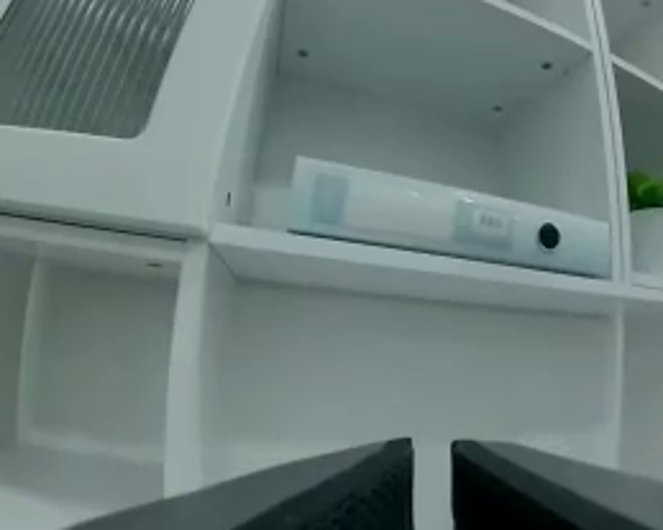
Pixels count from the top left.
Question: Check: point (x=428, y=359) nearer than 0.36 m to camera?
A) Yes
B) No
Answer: B) No

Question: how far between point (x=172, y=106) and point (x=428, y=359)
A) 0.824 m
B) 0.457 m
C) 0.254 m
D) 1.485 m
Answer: B) 0.457 m

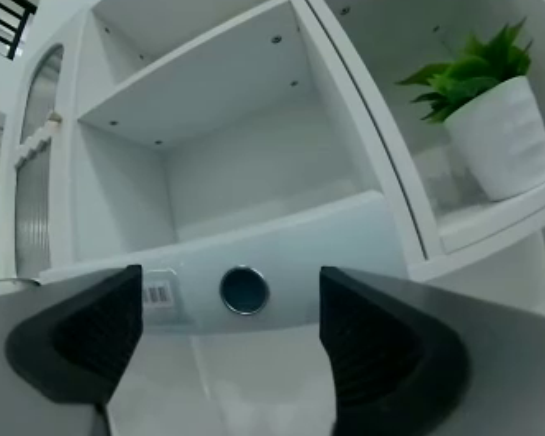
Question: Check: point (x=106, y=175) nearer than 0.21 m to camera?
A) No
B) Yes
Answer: A) No

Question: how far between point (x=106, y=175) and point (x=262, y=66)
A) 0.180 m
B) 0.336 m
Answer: B) 0.336 m

